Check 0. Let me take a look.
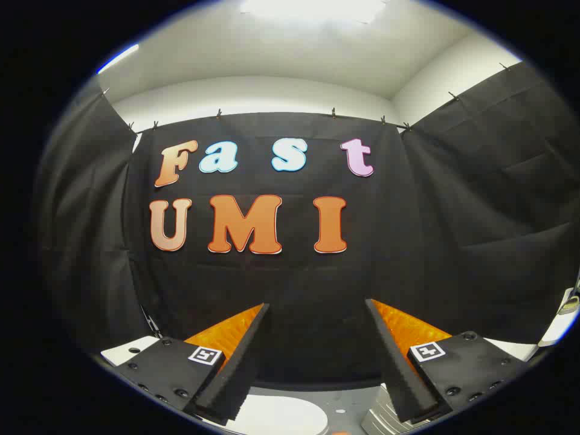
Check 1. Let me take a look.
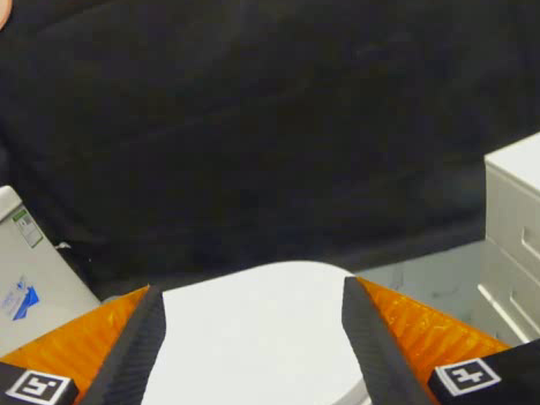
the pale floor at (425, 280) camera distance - 109.4 cm
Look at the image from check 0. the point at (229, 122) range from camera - 122.5 cm
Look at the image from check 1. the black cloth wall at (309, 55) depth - 88.7 cm
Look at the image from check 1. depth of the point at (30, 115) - 96.7 cm
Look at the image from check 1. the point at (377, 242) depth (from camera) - 125.7 cm
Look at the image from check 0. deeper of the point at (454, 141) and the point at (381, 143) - the point at (381, 143)
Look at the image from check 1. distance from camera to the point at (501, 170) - 38.8 cm
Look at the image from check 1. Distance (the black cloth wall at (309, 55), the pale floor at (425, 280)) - 83.5 cm
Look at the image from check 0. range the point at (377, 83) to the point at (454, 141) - 173.9 cm
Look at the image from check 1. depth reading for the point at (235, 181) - 111.0 cm
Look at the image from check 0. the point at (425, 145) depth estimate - 103.6 cm
